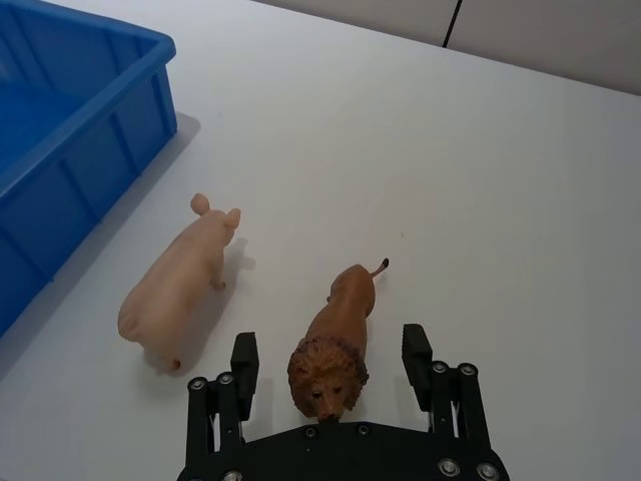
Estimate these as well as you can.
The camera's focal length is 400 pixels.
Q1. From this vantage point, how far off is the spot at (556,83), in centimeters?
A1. 41.0 centimeters

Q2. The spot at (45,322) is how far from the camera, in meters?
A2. 0.213 meters

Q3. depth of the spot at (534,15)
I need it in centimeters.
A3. 40.3 centimeters

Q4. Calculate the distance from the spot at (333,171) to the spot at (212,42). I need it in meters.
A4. 0.220 meters

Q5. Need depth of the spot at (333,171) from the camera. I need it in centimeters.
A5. 30.5 centimeters

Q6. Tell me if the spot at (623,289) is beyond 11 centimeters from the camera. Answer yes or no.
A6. yes

